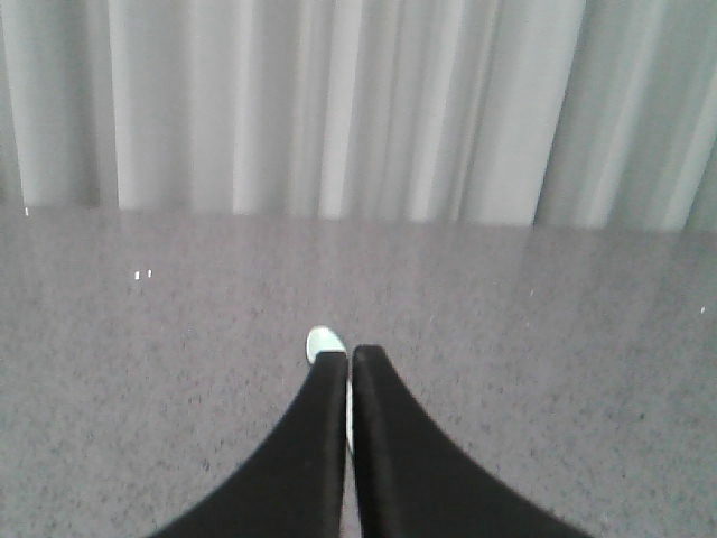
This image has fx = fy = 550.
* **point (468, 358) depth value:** 48.5cm
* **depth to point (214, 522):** 6.1cm
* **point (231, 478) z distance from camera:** 7.2cm
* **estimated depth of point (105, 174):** 74.3cm
